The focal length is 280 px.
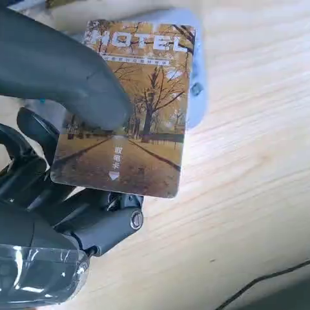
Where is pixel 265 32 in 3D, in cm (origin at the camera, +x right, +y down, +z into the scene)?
(8.6, -9.7, 23.1)

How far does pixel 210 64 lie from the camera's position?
0.225 meters

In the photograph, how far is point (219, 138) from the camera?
26.0 cm

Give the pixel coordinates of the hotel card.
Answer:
[136, 111]

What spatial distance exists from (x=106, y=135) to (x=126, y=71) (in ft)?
0.103

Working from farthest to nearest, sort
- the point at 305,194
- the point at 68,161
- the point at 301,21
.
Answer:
1. the point at 305,194
2. the point at 301,21
3. the point at 68,161

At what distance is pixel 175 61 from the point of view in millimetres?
128

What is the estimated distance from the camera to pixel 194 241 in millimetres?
307

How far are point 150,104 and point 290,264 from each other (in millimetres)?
370

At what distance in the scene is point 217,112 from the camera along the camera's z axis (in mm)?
247

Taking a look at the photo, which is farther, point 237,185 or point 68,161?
point 237,185

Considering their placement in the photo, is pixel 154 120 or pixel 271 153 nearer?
pixel 154 120

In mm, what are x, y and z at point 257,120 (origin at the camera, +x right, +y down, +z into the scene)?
(93, -32, 267)

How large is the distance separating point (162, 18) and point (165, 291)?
0.933ft

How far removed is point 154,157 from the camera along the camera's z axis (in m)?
0.120

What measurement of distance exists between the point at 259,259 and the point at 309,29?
0.864ft

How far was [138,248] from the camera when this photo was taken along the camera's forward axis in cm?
28.3

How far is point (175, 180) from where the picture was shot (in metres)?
0.120
